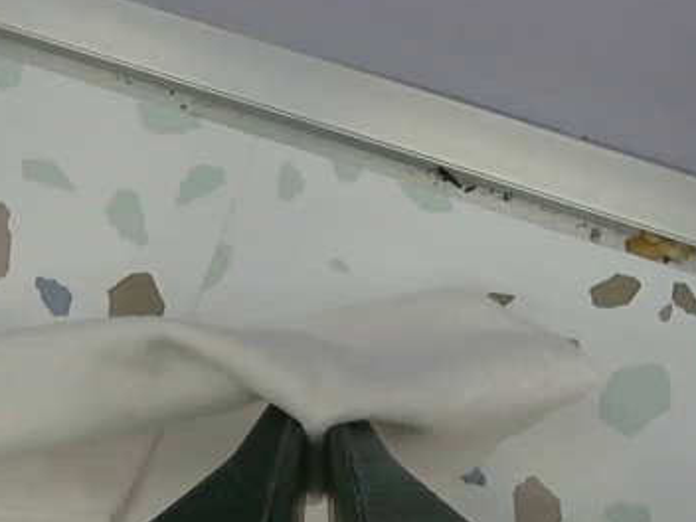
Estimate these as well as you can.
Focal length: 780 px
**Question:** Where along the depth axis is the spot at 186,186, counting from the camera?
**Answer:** 203 millimetres.

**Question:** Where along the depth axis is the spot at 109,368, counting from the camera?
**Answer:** 173 millimetres.

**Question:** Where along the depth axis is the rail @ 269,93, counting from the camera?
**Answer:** 213 millimetres.

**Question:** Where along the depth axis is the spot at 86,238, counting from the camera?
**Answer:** 197 millimetres.

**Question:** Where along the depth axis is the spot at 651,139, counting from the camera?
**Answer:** 221 millimetres.

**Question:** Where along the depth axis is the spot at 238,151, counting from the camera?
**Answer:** 207 millimetres.

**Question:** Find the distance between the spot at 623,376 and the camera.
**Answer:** 199 millimetres.

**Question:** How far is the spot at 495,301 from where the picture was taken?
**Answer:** 201 millimetres.

